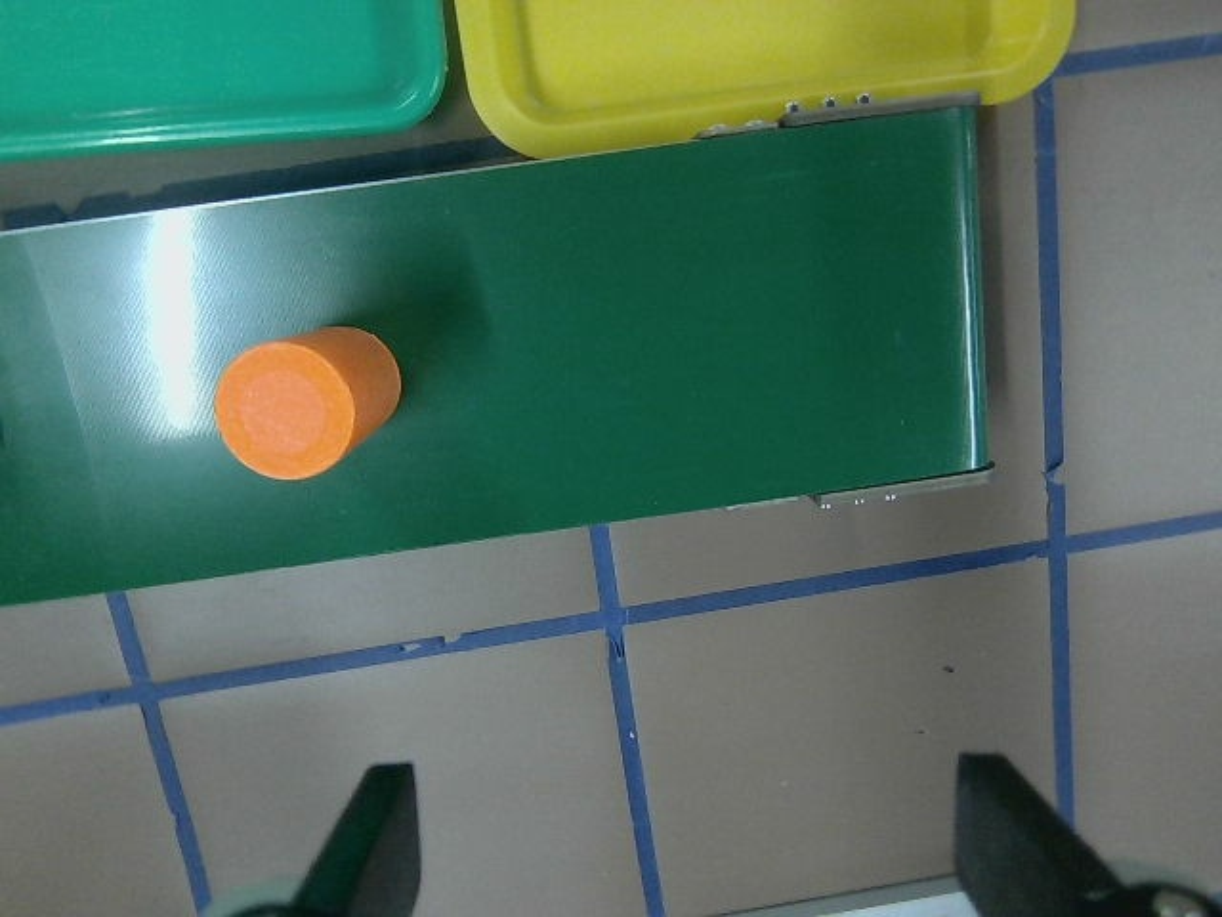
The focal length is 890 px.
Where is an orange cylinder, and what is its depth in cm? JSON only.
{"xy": [302, 400], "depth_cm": 28.5}
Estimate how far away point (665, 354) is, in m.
0.364
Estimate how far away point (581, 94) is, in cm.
40.4
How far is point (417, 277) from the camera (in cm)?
35.2
